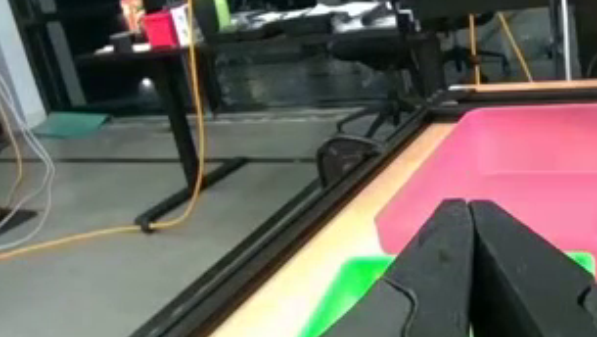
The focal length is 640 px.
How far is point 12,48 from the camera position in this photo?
4.613 metres

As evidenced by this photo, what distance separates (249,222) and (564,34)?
2008mm

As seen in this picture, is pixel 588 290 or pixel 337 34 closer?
pixel 588 290

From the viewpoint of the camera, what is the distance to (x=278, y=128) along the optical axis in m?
4.095

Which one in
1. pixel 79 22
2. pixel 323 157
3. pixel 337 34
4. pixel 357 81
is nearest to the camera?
pixel 323 157

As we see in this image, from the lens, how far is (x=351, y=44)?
7.302ft

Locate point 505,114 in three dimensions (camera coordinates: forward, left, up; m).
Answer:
(0.600, -0.205, 0.052)

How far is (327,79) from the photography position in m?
4.082

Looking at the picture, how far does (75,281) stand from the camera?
8.748 feet

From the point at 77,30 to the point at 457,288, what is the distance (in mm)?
4880

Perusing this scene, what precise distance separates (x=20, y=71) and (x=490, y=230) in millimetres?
5001

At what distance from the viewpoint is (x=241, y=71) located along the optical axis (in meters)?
4.406

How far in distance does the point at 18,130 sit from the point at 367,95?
2.486 meters

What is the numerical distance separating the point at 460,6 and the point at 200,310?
823 millimetres

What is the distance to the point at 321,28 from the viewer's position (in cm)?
230.0

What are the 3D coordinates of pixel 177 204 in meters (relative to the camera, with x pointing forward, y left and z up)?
(3.202, 0.559, -0.168)

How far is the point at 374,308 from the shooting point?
0.069 m

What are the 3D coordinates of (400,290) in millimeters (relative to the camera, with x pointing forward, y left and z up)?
(72, -12, -14)

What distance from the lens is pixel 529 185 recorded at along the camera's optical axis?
1.895ft

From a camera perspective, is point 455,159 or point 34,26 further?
point 34,26

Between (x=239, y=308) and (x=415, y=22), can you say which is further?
(x=415, y=22)

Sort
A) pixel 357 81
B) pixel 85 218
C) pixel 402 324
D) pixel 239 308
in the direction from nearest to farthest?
pixel 402 324 → pixel 239 308 → pixel 85 218 → pixel 357 81

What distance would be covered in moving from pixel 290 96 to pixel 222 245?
178.4cm
